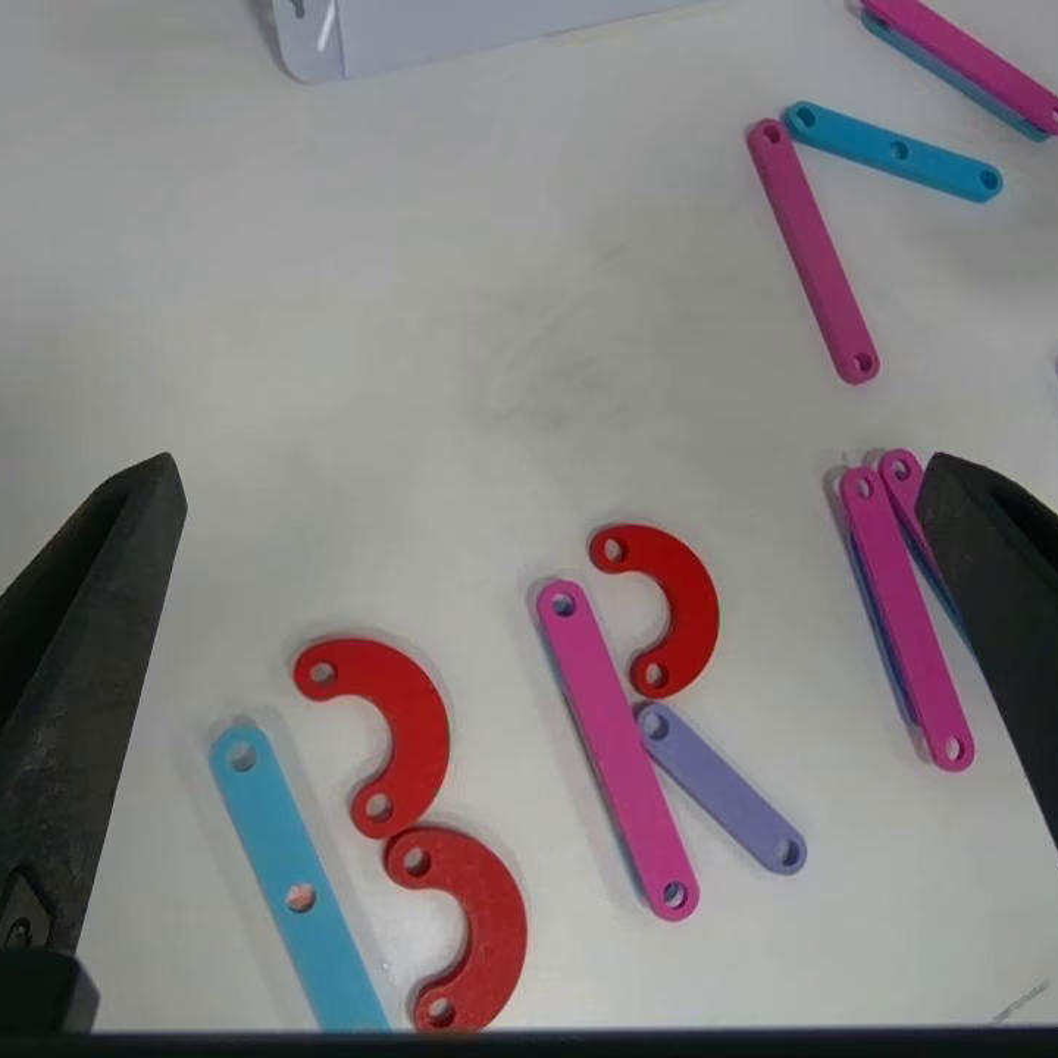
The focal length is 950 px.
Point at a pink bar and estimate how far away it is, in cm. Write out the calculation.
Pixel: (767, 141)
Edges: (761, 123), (864, 380)
Span in pixels = sqrt((864 - 761)^2 + (380 - 123)^2) = 277 px
True span ≈ 13.0 cm
Distance from the camera = focal length * true span / span in pixels = 950 * 13.0 / 277 = 44.6 cm
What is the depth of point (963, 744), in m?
0.385
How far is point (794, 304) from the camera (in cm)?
42.3
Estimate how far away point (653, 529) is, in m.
0.377
